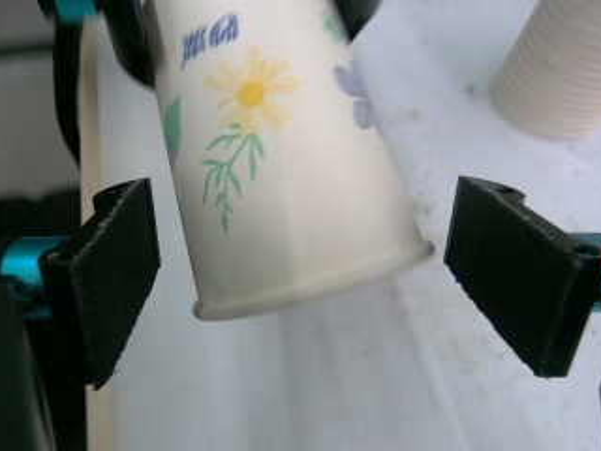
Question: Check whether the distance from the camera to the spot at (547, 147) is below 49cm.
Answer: yes

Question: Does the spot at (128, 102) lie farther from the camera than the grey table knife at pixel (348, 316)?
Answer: This photo doesn't show any grey table knife.

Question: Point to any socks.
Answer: I don't see any socks in this image.

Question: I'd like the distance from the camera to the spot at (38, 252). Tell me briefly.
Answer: Relative to the camera, the spot at (38, 252) sits at a depth of 7.8cm.

